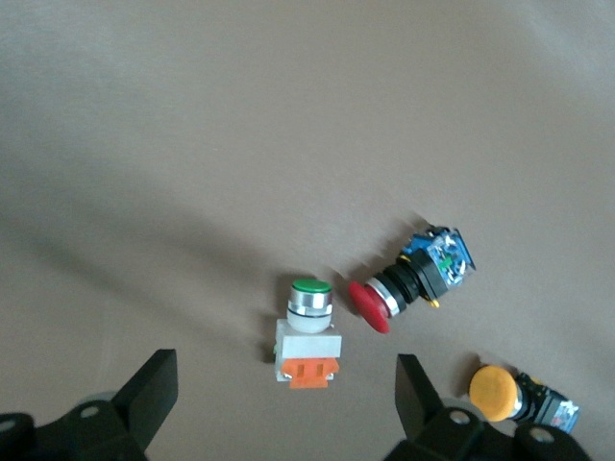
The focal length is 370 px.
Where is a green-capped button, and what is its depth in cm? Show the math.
Pixel: (308, 285)
Edges: (292, 285), (330, 285)
Apparent size = 330 − 292 = 38 px
True size ≈ 2.4 cm
Distance from the camera = focal length × true size ÷ apparent size = 370 × 2.4 ÷ 38 = 23.4 cm
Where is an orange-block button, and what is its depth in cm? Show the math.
Pixel: (308, 374)
Edges: (284, 374), (336, 372)
Apparent size = √((336 − 284)² + (374 − 372)²) = 52 px
True size ≈ 3.3 cm
Distance from the camera = focal length × true size ÷ apparent size = 370 × 3.3 ÷ 52 = 23.5 cm
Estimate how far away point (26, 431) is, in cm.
9.7
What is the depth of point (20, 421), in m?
0.099
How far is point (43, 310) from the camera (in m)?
0.212
